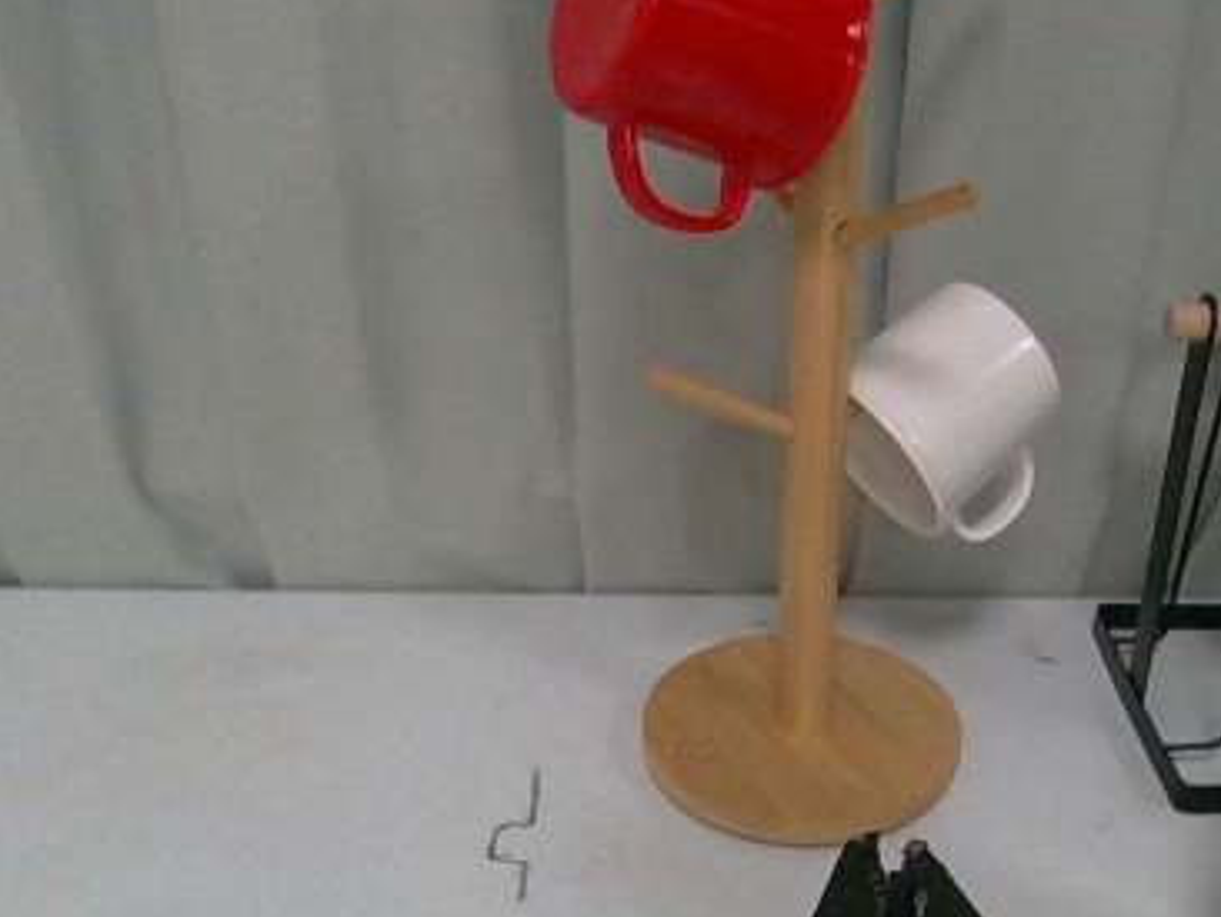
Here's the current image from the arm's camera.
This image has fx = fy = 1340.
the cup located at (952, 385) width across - 0.08 metres.
